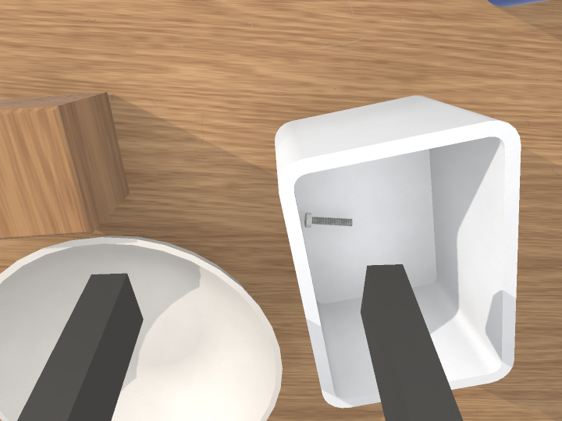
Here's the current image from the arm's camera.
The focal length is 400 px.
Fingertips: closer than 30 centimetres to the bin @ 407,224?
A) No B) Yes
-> B
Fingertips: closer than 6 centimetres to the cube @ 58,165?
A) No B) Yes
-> A
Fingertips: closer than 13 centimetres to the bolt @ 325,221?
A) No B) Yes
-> B
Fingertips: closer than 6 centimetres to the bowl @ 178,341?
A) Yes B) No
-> B
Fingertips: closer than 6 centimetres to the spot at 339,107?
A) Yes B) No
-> B
